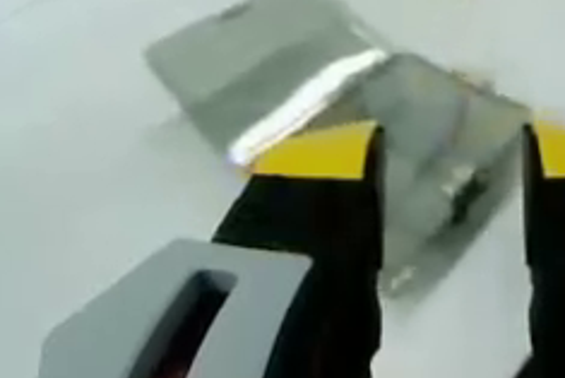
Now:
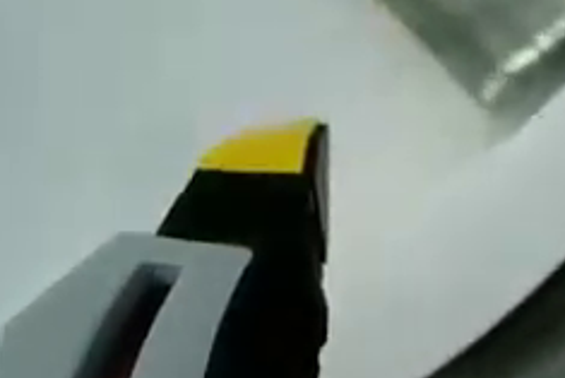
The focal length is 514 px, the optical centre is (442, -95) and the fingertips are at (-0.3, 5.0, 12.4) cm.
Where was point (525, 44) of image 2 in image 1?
[412, 234]
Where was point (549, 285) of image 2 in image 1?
out of view
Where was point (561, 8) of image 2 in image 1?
[439, 195]
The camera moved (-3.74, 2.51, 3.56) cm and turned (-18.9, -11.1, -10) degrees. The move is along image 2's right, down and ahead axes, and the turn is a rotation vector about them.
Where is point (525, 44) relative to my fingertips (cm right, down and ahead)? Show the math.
In image 1: (412, 234)
Lens distortion: too large to triangulate
Estimated depth ~ 26.2 cm
Right of the camera ~ 4.4 cm
Down from the camera ~ 7.4 cm
Offset = (right, down, depth) - fingertips = (4.4, 7.4, 26.2) - (-0.3, 5.0, 12.4) = (4.7, 2.4, 13.8) cm
Between the fingers? no
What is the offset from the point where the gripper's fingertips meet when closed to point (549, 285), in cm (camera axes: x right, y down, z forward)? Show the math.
In image 1: out of view, so can't triangulate
Estimated depth ~ 20.4 cm
Right of the camera ~ 5.5 cm
Down from the camera ~ 19.3 cm
Offset = (right, down, depth) - fingertips = (5.5, 19.3, 20.4) - (-0.3, 5.0, 12.4) = (5.8, 14.3, 8.0) cm
Between the fingers? no
